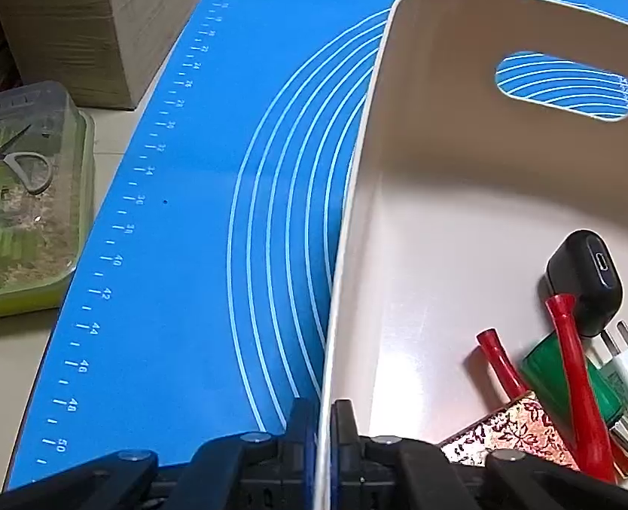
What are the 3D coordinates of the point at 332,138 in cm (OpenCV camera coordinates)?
(1.1, -7.0, 33.6)

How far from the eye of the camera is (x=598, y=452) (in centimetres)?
20.1

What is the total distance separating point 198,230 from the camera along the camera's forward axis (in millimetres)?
293

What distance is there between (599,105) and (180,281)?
325 mm

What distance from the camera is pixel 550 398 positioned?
23.2cm

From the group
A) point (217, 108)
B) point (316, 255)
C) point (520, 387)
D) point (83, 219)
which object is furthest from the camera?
point (83, 219)

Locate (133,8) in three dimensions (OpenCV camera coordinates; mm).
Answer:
(-308, -422, 862)

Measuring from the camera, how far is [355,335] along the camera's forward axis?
25.8 cm

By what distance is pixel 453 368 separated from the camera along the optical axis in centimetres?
25.5

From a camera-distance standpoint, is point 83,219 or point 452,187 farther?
point 83,219

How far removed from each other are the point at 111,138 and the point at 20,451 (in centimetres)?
81.8

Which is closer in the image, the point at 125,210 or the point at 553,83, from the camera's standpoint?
the point at 125,210

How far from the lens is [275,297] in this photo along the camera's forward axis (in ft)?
0.897

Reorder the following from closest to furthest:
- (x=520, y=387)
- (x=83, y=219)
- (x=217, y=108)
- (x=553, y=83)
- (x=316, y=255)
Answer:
(x=520, y=387)
(x=316, y=255)
(x=217, y=108)
(x=553, y=83)
(x=83, y=219)

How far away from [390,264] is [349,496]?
0.196 metres

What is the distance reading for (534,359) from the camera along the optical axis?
0.239m

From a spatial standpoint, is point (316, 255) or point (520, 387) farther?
point (316, 255)

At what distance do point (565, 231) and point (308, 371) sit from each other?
0.169 meters

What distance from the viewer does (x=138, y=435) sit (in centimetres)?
23.2

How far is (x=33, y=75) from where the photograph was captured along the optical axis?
3.100 ft

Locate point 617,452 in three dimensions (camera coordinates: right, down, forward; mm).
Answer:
(139, 89, 219)

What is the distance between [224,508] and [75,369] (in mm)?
197

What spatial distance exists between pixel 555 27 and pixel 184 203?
0.214 m
